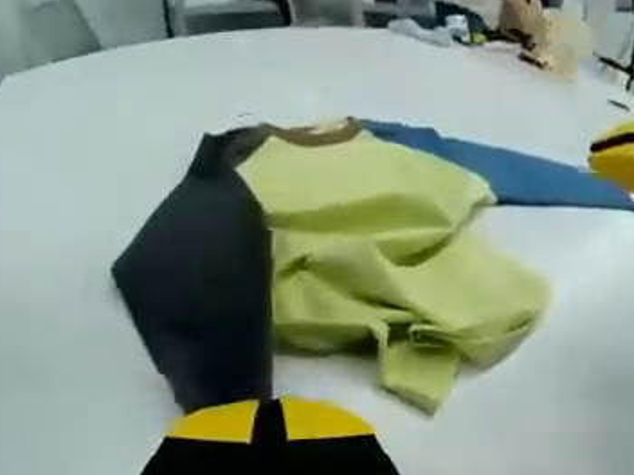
I want the depth gap: how far behind the blue sleeve at <514, 166> is the point at <263, 45>? (Unit: m)
0.350 meters

Quick check: how far is the white table at <9, 339> from the dark grey sleeve at <199, 274>? (Unit: m)
0.149 meters

I need the actual distance from the blue sleeve at <514, 166> to the point at <487, 213>, not the on-screen one. (Unit: m)
0.134 meters

Straight-line distance, the point at <258, 44> to the point at <119, 331>? (Unit: m)
0.771 meters

Work out how far the point at <263, 45> is from the point at <206, 186>. (Unit: m)
0.609 meters

Now find how far the point at <163, 49> is from the point at <415, 161>. (Unit: m)
0.676 meters

Which is farther out, the dark grey sleeve at <199, 274> or the point at <258, 44>?
The point at <258, 44>

